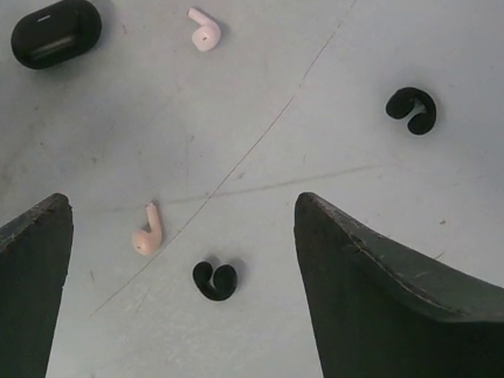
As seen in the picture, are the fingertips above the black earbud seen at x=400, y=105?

No.

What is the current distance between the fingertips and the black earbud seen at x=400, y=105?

0.175 m from the fingertips.

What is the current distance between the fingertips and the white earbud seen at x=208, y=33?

0.182 m from the fingertips.

